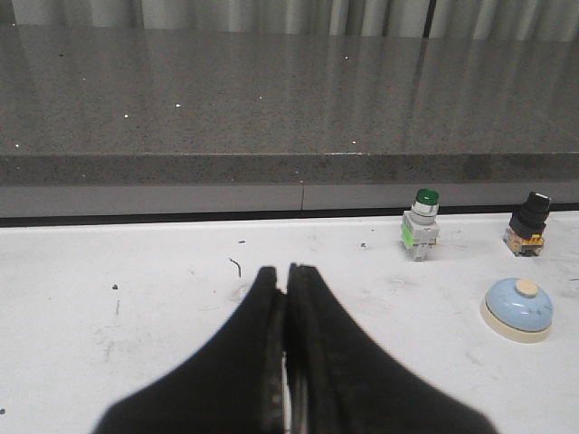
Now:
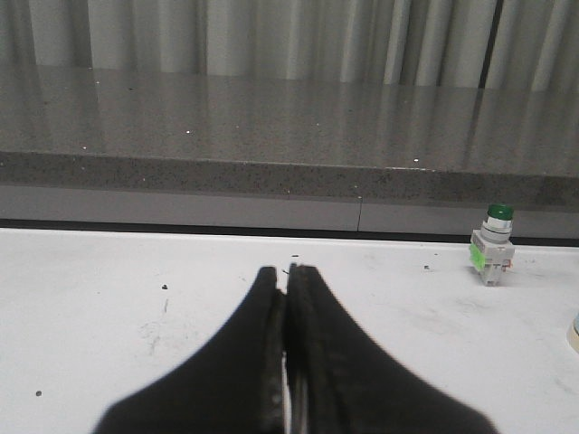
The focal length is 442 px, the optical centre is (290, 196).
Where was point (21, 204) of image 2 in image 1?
out of view
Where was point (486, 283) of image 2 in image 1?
[414, 259]
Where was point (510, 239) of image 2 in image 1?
[440, 209]
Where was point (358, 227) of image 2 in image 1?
[301, 206]
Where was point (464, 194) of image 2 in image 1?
[398, 174]
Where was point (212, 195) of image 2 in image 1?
[156, 187]
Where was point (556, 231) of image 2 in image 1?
[481, 200]
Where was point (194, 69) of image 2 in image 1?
[129, 21]
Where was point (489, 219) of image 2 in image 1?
[417, 204]
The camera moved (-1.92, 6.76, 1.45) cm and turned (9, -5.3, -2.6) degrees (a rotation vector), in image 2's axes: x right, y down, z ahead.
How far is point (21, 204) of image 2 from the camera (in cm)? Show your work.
Match in image 1: out of view, so can't triangulate
Estimated depth ~ 52.3 cm
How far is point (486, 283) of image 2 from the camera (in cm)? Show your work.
Match in image 1: (414, 259)
Lens distortion: small
With the camera's turn undone = (414, 259) rotated by (-9, 5.3, 2.6) degrees = (460, 342)
Disparity in y = 342 - 283 = 59 px
Pixels from centre = 342 - 196 = 146 px
Depth = (focal length * move down - pixels from centre * move ahead) / disparity = (442 * 6.76 - 146 * 1.45) / 59 = (2987.92 - 211.7) / 59 = 2776.22 / 59 = 47.1 cm
